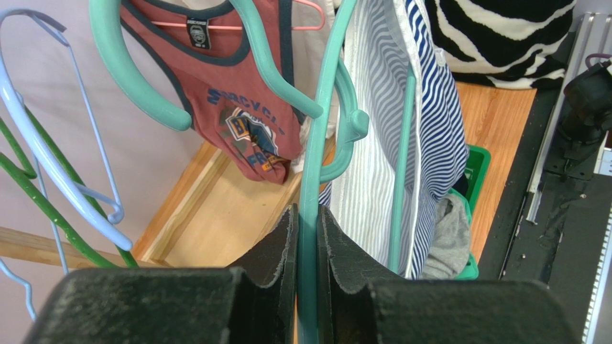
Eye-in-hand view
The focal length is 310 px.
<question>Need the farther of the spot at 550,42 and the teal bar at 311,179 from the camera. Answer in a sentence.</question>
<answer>It would be the spot at 550,42.</answer>
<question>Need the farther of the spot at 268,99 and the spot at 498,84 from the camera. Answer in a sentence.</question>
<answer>It would be the spot at 498,84.</answer>
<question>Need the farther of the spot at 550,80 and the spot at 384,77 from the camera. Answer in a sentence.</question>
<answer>It would be the spot at 550,80.</answer>
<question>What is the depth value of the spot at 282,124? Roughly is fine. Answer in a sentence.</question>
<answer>The camera is 21 in from the spot at 282,124.</answer>
